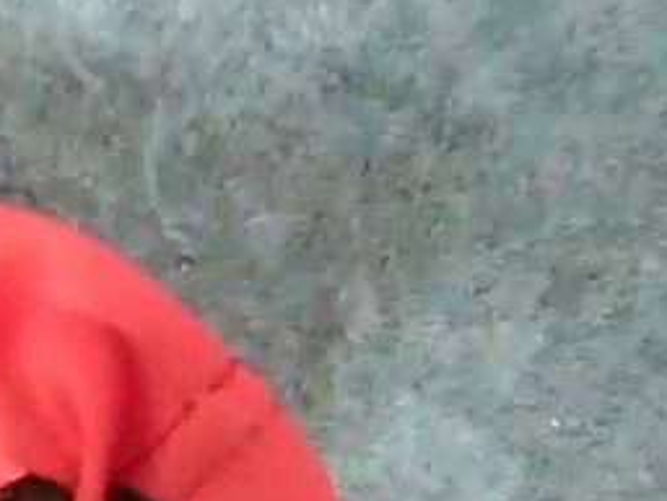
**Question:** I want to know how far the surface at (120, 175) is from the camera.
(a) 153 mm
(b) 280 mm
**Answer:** a

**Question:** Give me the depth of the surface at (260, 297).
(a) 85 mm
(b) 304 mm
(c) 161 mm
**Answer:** c

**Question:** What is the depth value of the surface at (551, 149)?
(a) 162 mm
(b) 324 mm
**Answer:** a

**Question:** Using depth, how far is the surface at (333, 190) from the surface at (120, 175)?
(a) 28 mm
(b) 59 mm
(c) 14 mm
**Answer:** a

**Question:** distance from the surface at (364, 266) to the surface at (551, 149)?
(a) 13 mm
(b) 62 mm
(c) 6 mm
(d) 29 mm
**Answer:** d

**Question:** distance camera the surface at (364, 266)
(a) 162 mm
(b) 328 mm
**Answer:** a

